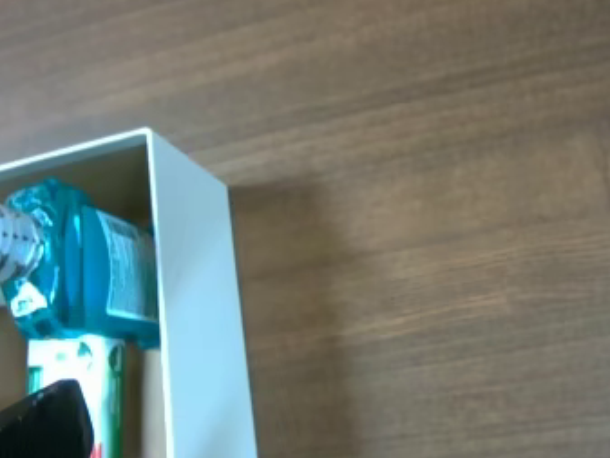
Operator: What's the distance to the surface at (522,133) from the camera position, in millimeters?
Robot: 366 mm
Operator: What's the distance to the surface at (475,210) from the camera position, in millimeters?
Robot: 363 mm
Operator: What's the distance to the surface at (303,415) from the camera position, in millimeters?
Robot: 365 mm
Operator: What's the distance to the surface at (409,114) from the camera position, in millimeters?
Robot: 392 mm
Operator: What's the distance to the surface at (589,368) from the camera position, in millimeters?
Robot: 322 mm
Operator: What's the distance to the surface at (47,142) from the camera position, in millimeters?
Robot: 472 mm
